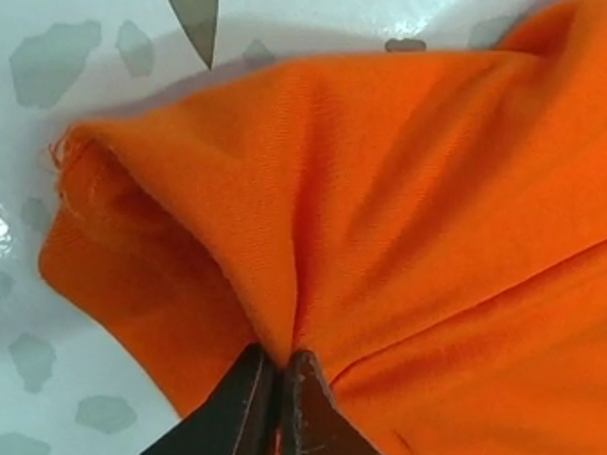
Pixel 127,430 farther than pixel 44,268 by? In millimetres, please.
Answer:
27 mm
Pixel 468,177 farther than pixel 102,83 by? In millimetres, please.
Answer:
23 mm
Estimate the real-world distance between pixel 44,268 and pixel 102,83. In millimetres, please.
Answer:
44 mm
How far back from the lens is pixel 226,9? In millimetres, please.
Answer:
151 mm
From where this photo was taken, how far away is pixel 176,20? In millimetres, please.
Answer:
148 mm
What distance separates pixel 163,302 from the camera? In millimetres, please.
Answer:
166 mm
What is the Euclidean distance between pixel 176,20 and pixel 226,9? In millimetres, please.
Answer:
11 mm
